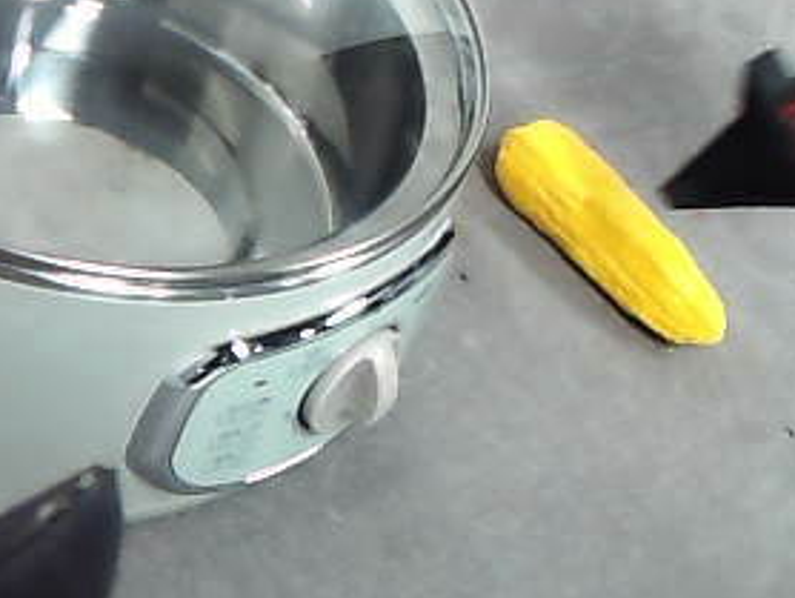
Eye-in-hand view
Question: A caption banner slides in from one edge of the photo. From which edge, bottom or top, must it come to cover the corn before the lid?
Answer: Bottom.

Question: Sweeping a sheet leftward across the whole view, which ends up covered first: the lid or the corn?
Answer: The corn.

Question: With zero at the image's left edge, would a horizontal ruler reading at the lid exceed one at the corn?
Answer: No.

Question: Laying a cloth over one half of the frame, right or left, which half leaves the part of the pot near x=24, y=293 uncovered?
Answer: Right.

